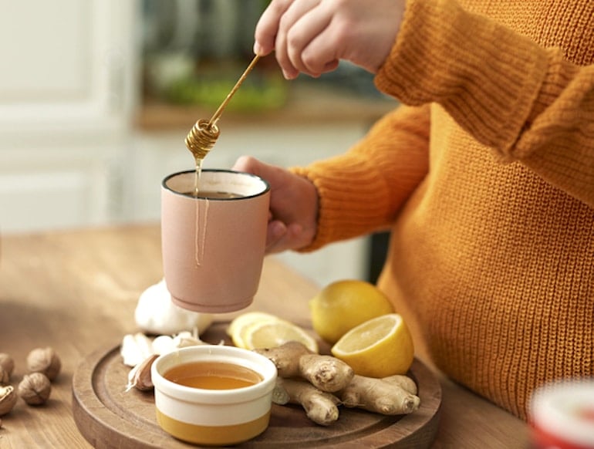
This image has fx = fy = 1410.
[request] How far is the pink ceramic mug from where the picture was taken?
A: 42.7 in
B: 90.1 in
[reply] A
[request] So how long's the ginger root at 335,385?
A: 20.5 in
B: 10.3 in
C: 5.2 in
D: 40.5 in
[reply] C
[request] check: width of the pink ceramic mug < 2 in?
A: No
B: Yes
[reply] A
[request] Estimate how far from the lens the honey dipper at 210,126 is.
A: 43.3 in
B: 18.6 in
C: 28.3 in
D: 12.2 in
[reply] A
